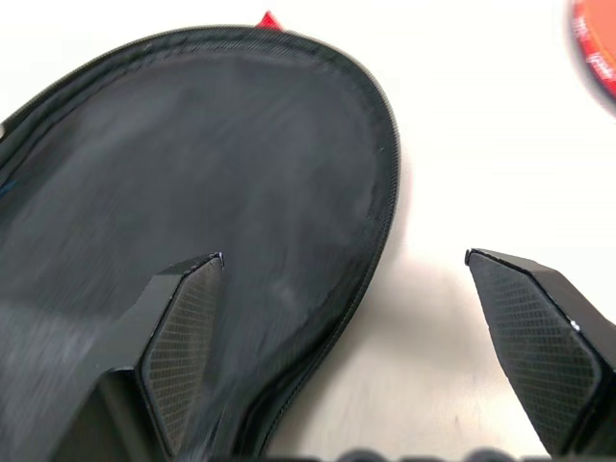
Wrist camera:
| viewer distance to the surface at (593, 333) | 6.2 cm |
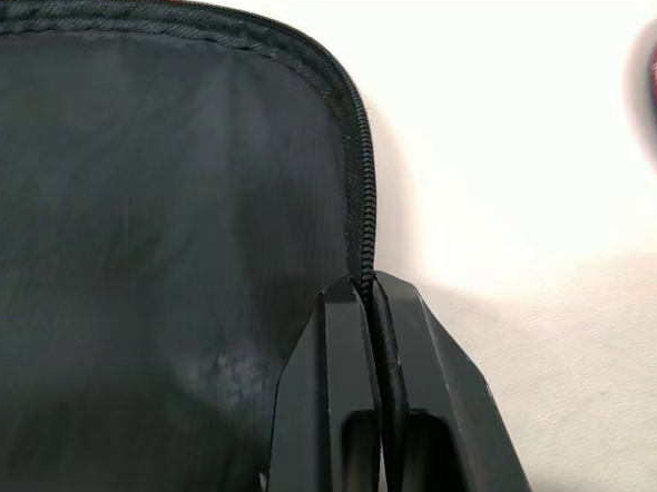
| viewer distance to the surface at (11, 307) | 10.0 cm |
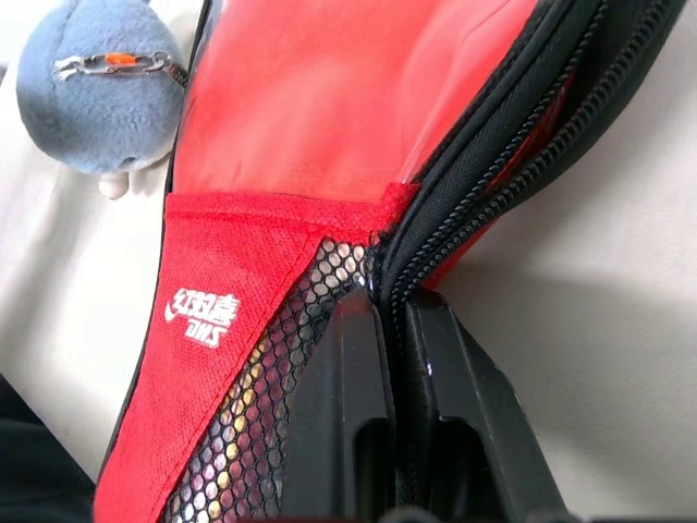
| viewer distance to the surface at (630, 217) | 9.5 cm |
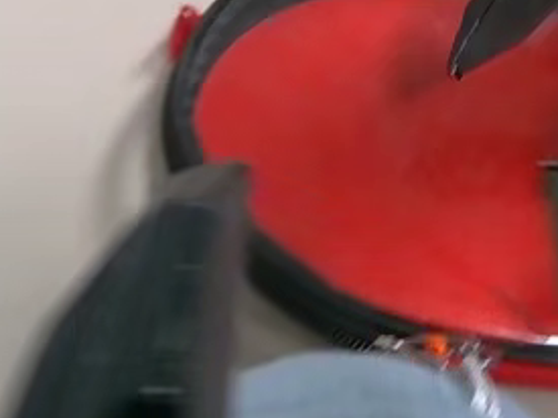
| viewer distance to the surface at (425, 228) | 22.0 cm |
